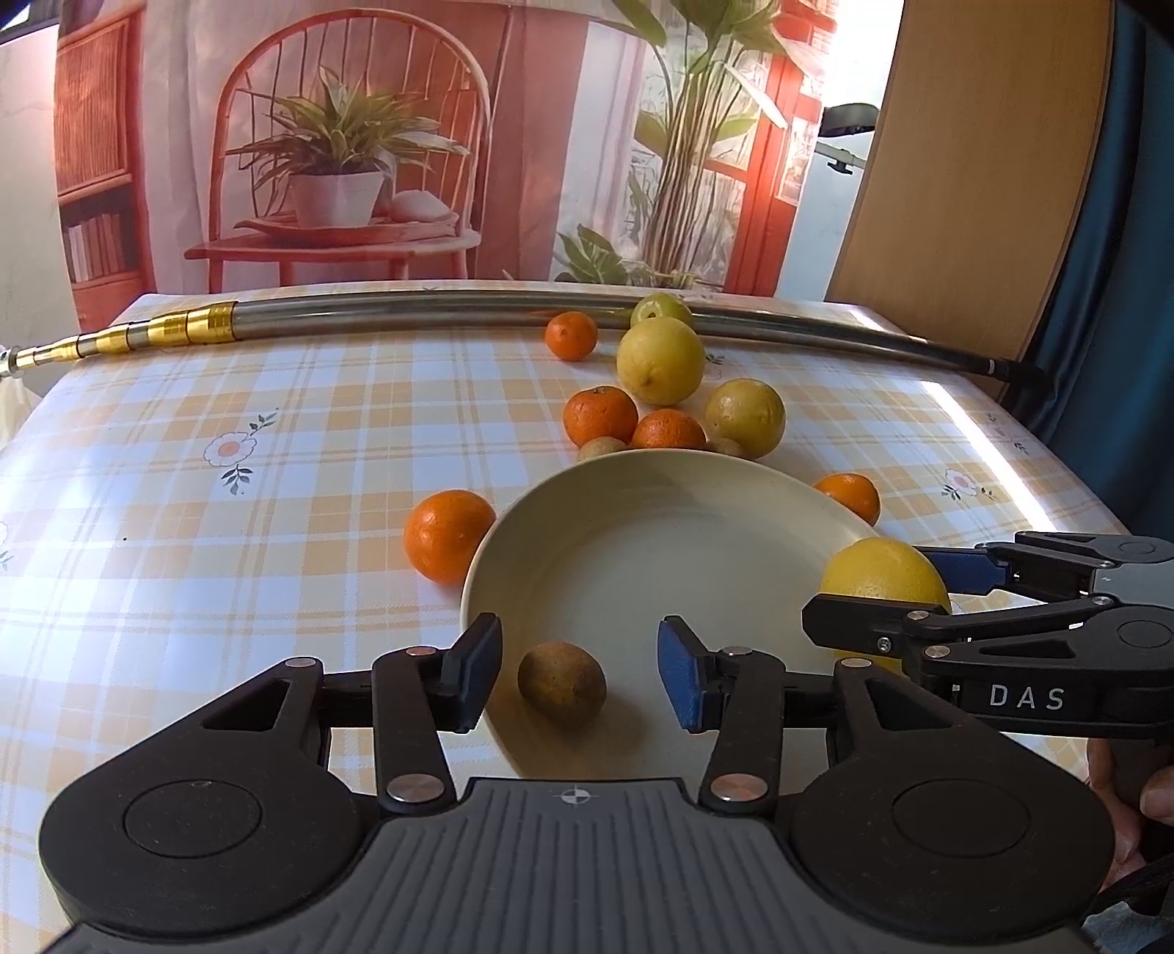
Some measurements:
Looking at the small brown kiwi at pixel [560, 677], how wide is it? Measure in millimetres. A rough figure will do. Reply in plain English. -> The span of the small brown kiwi at pixel [560, 677] from edge to edge is 29 mm.
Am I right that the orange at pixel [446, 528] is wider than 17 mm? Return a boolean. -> true
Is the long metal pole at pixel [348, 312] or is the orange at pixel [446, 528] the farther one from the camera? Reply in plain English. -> Seen from the camera, of the long metal pole at pixel [348, 312] and the orange at pixel [446, 528] the further one is the long metal pole.
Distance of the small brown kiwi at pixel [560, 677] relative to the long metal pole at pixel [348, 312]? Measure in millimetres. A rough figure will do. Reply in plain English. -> The straight-line distance between the long metal pole at pixel [348, 312] and the small brown kiwi at pixel [560, 677] is 318 mm.
